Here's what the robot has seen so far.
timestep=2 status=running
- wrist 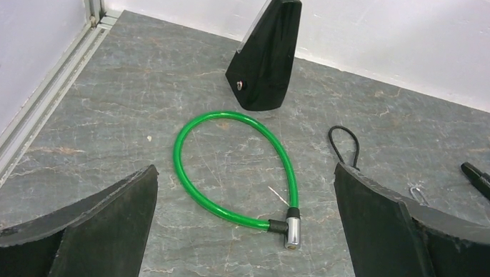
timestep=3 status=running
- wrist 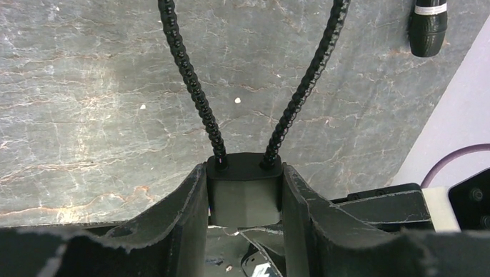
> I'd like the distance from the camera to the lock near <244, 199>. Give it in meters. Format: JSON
{"result_m": 0.134}
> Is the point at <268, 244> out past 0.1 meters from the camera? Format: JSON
{"result": true}
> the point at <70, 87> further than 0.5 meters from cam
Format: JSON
{"result": false}
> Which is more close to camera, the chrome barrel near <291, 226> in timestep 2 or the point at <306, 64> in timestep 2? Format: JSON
{"result": "chrome barrel near <291, 226> in timestep 2"}
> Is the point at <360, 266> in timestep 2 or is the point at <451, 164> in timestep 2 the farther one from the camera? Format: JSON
{"result": "point at <451, 164> in timestep 2"}
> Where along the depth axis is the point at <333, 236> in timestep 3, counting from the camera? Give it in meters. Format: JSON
{"result_m": 0.067}
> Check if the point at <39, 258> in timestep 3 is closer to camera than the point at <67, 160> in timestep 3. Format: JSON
{"result": true}
